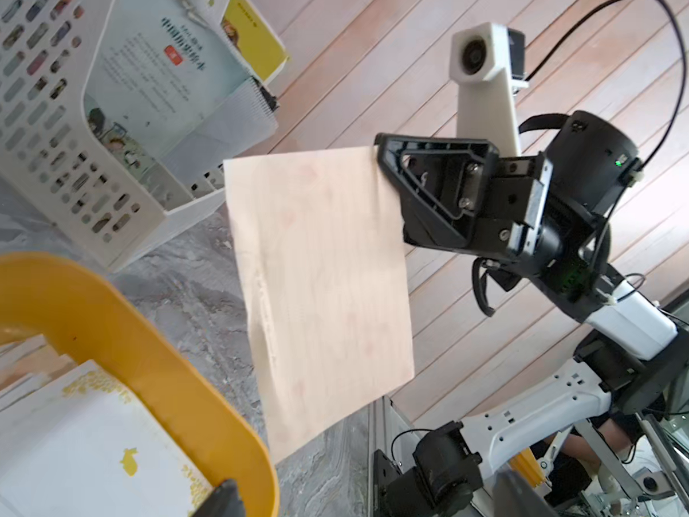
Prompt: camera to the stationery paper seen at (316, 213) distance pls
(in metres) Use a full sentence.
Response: From the lens, the stationery paper seen at (316, 213) is about 0.192 m away.

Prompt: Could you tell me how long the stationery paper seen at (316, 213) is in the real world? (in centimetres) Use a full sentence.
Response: Lengthwise, the stationery paper seen at (316, 213) comes in at around 13.5 cm.

